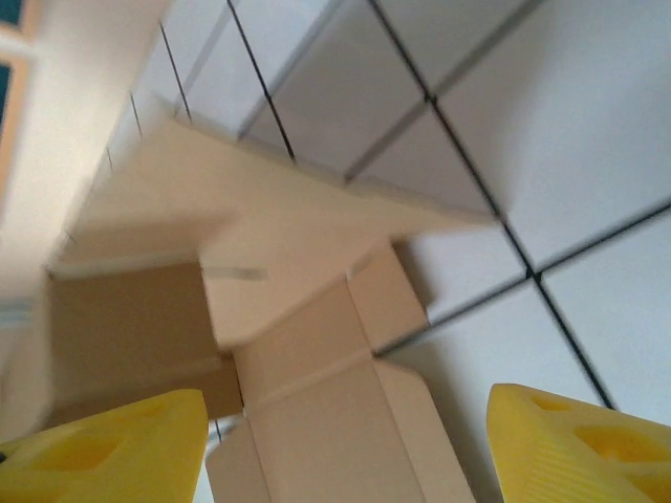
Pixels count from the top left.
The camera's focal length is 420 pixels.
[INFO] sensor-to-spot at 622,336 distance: 15.2 centimetres
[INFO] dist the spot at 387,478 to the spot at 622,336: 14.2 centimetres
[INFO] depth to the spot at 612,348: 15.5 centimetres
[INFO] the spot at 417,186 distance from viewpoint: 21.4 centimetres
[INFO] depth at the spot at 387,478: 22.7 centimetres
